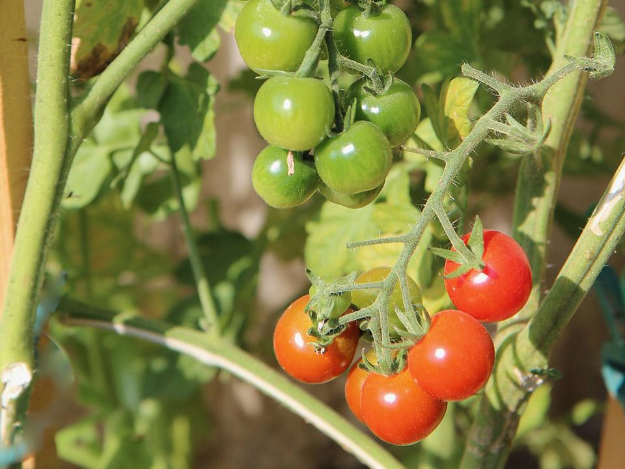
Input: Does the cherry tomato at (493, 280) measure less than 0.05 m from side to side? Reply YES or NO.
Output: YES.
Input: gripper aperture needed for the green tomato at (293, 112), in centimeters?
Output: Roughly 2.3 cm.
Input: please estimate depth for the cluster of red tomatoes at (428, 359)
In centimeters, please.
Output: Roughly 31.2 cm.
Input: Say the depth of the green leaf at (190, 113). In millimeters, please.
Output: Roughly 417 mm.
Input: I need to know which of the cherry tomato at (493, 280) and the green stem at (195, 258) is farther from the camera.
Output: The green stem.
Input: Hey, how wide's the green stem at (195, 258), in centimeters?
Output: Roughly 0.5 cm.
